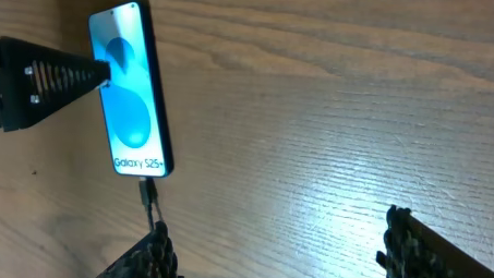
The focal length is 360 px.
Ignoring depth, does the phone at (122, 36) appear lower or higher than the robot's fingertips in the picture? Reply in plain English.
In the picture, the phone at (122, 36) appears higher than the robot's fingertips.
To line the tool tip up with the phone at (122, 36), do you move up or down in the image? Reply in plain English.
Go up.
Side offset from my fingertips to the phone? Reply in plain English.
Just about 130 mm left.
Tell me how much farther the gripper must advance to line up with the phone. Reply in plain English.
I'd say 242 mm.
